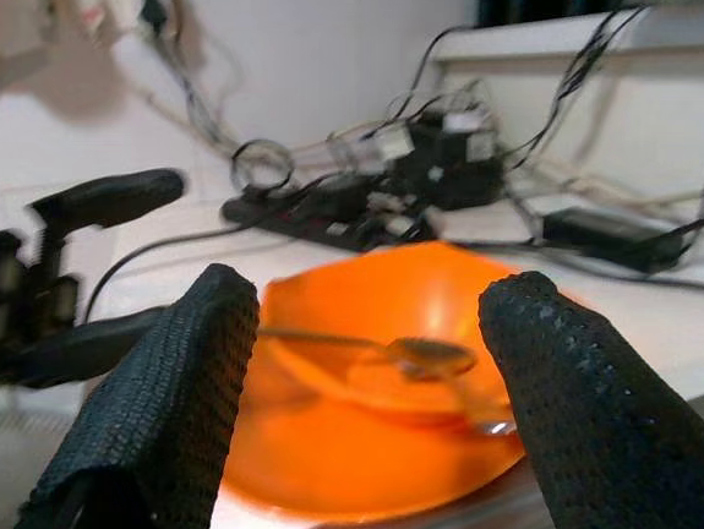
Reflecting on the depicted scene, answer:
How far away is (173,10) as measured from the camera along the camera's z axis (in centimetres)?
66.9

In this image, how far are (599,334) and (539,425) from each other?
1.8 centimetres

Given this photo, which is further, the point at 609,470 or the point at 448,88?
the point at 448,88

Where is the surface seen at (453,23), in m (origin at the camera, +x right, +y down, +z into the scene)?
(0.181, -0.429, 0.852)

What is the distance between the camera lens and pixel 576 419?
0.069 meters

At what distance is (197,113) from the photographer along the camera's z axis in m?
0.764

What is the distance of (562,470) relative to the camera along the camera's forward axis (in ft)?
0.236

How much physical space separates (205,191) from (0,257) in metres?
0.623

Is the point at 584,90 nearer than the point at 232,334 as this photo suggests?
No

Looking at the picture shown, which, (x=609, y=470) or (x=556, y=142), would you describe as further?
(x=556, y=142)

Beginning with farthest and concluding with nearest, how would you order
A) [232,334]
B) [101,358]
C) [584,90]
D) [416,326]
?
[584,90] > [416,326] > [101,358] > [232,334]

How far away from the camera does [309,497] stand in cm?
23.3

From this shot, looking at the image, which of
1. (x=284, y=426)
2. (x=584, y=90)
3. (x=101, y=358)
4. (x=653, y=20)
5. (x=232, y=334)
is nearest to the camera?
(x=232, y=334)

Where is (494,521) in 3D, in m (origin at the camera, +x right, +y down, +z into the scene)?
(0.067, 0.121, 0.233)

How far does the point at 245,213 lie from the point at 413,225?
0.241 meters

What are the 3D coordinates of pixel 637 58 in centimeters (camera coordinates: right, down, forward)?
(31.0, -22.5, 52.3)

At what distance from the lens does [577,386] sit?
6.9 centimetres

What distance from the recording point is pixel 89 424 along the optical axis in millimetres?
60

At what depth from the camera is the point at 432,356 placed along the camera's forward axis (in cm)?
33.5

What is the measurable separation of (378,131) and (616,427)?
0.693m

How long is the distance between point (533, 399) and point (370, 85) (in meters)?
0.832

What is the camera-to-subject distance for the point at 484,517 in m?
0.234
